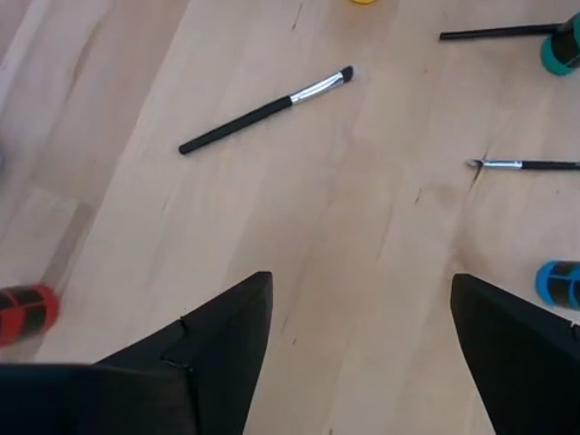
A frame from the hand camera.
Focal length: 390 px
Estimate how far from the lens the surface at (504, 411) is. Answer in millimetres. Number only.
77
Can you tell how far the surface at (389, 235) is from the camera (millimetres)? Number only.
272
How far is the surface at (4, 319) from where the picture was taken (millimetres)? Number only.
215
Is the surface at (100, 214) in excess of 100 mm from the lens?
Yes
